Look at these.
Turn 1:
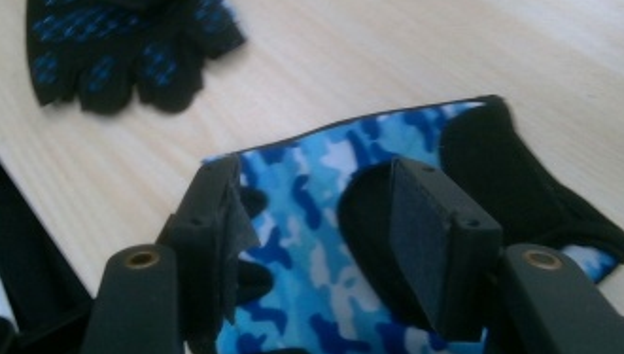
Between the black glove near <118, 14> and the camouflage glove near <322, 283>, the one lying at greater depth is the black glove.
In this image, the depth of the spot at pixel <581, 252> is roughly 4.3 inches.
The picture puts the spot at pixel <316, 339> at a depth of 4.9 inches.
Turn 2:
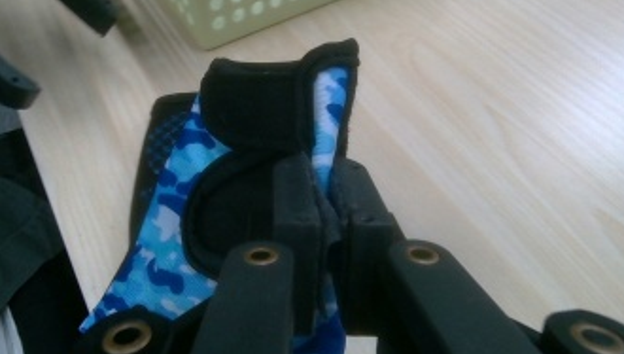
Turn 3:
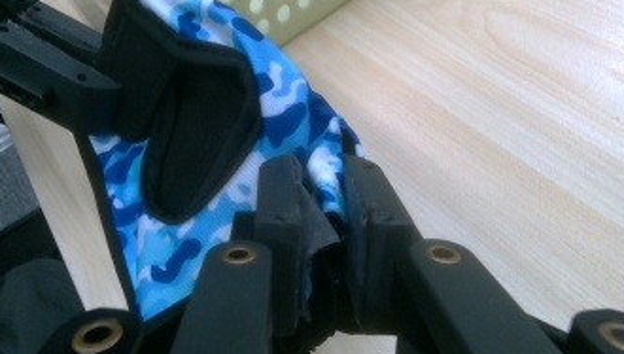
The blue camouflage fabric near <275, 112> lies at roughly 3.5 inches from the camera.
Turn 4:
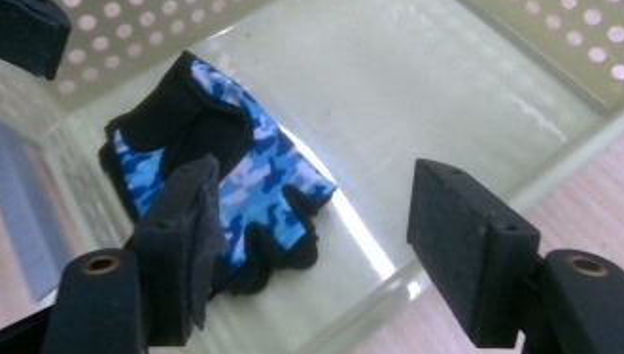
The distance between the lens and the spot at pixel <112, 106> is 9.6 inches.
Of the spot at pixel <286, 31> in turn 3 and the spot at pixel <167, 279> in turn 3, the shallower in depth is the spot at pixel <167, 279> in turn 3.
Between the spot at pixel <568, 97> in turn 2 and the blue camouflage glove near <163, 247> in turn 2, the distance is 10.9 inches.
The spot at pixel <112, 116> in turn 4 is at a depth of 9.5 inches.
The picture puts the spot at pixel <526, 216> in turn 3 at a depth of 6.9 inches.
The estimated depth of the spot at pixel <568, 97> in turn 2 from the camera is 11.1 inches.
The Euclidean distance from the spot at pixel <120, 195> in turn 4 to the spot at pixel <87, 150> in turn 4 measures 1.6 inches.
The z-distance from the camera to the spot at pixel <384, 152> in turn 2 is 9.8 inches.
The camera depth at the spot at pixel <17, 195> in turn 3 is 40.6 inches.
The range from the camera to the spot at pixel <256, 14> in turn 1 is 7.0 inches.
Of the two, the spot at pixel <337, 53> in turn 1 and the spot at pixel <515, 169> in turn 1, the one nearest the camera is the spot at pixel <515, 169> in turn 1.
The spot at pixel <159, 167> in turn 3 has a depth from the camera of 4.4 inches.
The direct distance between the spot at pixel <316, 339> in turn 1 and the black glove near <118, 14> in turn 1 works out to 6.1 inches.
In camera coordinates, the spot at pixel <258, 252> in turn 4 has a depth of 7.5 inches.
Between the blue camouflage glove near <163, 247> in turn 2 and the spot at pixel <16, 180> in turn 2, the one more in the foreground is the blue camouflage glove near <163, 247> in turn 2.
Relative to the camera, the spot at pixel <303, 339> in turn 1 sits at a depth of 4.9 inches.
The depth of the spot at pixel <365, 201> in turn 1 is 4.9 inches.
